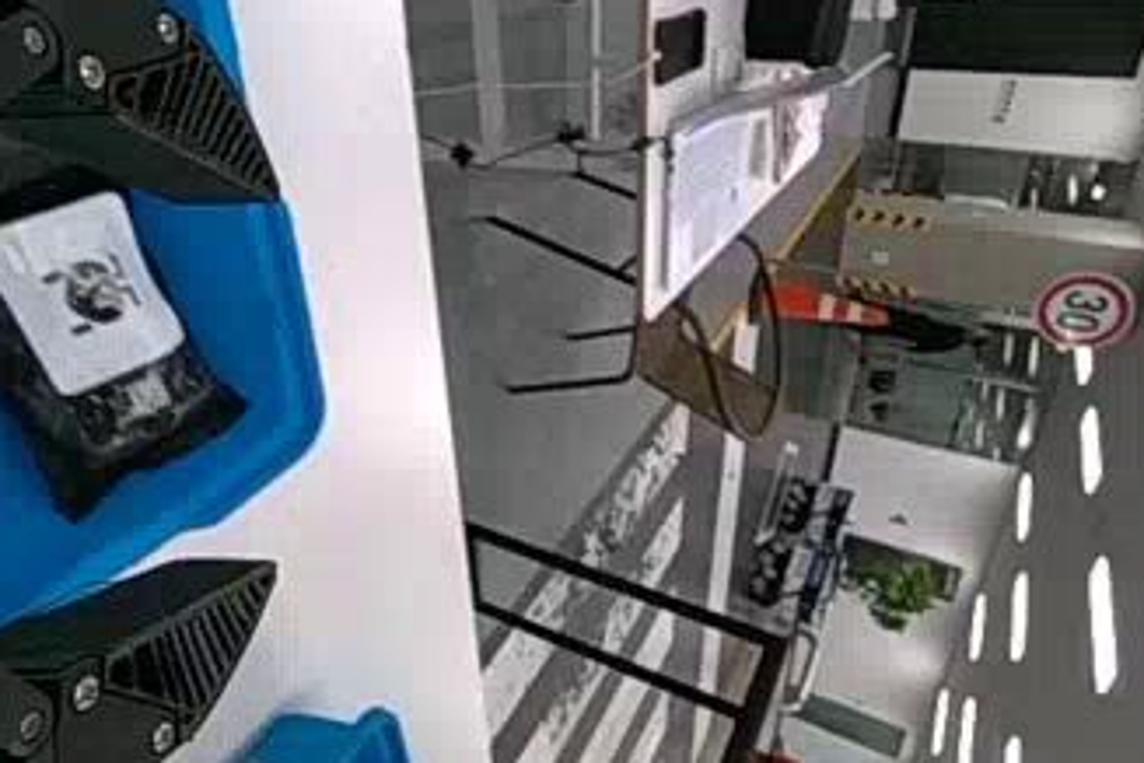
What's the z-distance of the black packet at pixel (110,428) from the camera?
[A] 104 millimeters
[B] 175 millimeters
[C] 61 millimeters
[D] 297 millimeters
D

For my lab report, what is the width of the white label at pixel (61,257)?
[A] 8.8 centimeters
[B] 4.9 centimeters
B

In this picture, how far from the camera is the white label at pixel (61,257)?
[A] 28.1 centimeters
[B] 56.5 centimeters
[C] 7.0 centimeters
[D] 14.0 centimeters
A

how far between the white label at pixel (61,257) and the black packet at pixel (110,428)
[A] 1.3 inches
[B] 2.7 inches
B

